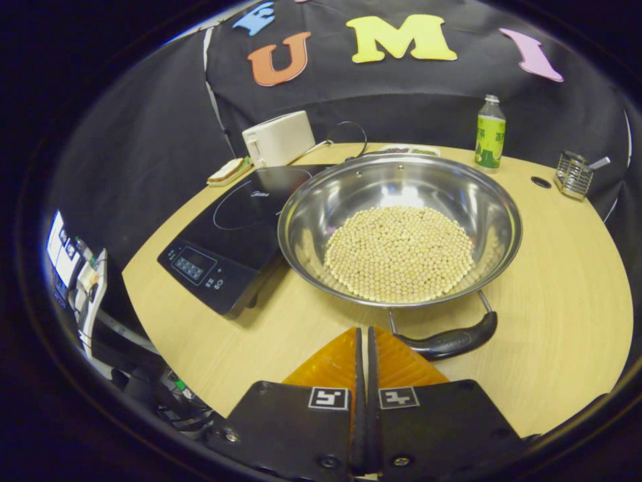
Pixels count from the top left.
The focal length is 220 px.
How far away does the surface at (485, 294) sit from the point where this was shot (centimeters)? 17.4 cm or so.
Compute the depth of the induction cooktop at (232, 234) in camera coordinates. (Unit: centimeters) Somewhere near 29.1 cm.
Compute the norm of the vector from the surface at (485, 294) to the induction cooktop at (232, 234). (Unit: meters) Best guess: 0.333 m.
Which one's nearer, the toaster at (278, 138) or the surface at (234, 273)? Going with the surface at (234, 273).
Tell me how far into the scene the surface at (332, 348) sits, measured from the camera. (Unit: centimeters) Maybe 11.1 cm.
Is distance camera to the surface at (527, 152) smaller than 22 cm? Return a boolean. false
